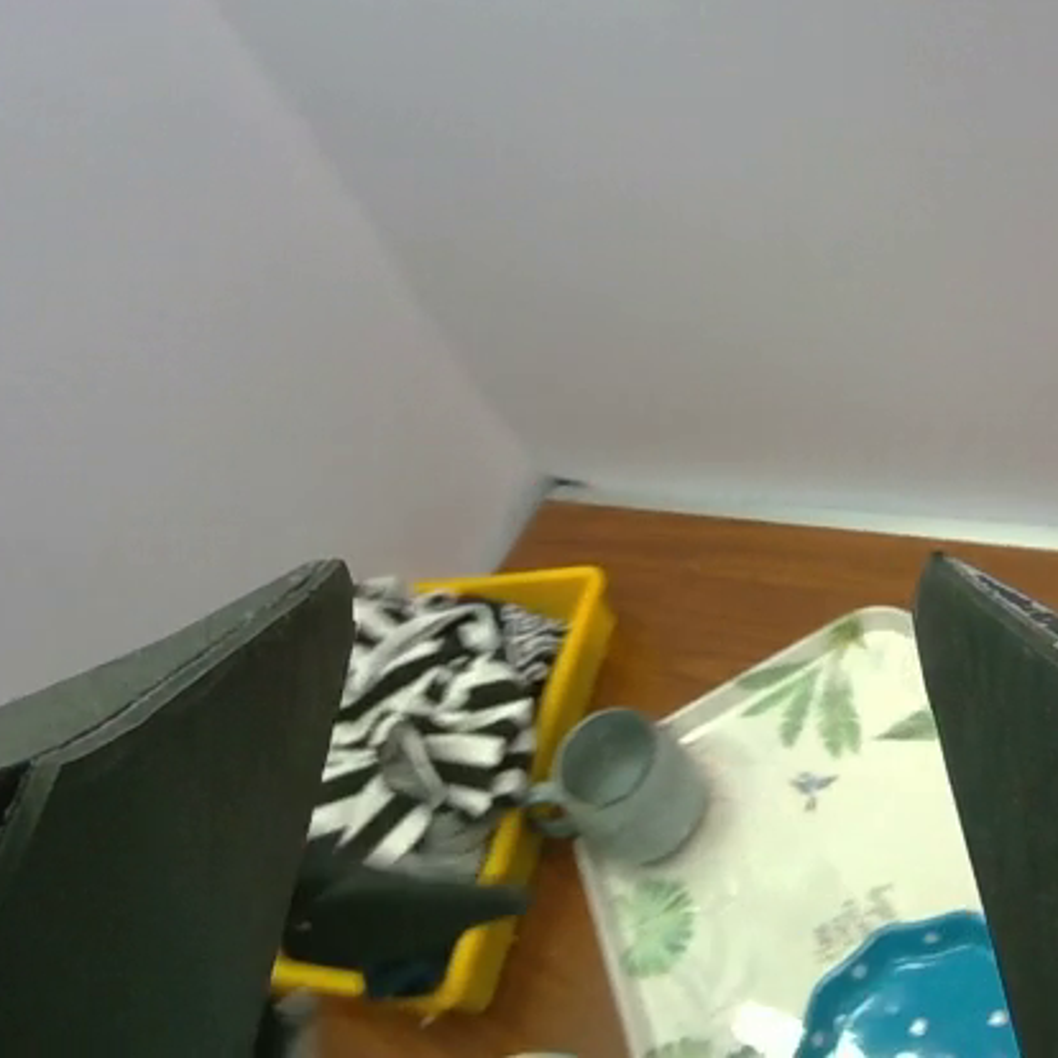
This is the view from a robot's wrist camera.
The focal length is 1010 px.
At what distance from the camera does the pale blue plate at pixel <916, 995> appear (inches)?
23 inches

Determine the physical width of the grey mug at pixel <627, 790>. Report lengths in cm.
11 centimetres

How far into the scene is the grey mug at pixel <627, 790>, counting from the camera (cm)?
68 centimetres

